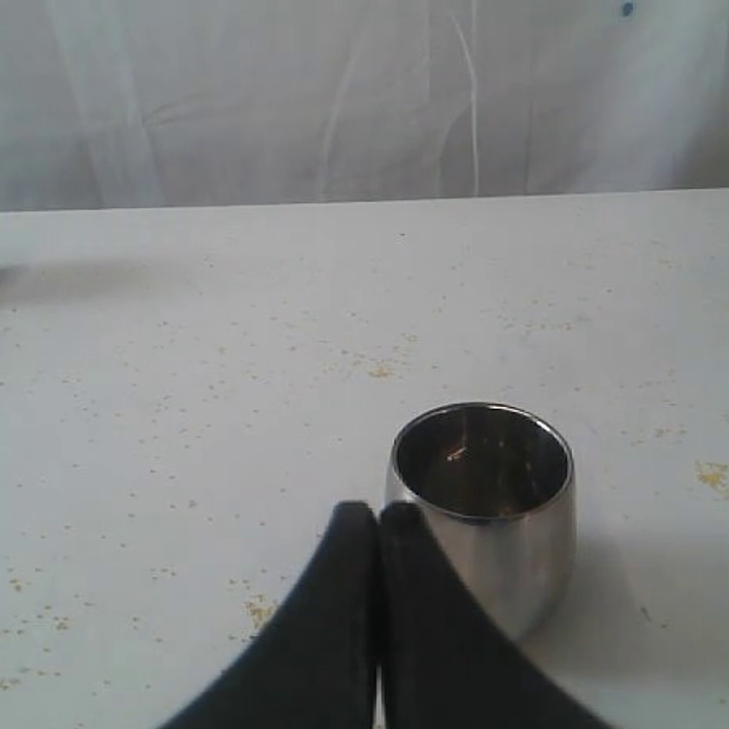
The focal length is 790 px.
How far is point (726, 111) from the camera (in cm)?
72.9
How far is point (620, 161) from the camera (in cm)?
76.4
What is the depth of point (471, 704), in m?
0.068
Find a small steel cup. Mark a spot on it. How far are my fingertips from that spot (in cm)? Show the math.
Where the fingertips would meet: at (377, 560), depth: about 12.0 cm
Small steel cup: at (487, 471), depth: about 32.9 cm
Forward = object depth - fingertip depth = 32.9 - 12.0 = 20.9 cm
Right of the fingertips: about 4.9 cm
Down from the fingertips: about 1.9 cm
Total distance = sqrt(forward^2 + right^2 + down^2) = sqrt(20.9^2 + 4.9^2 + 1.9^2) = 21.6 cm
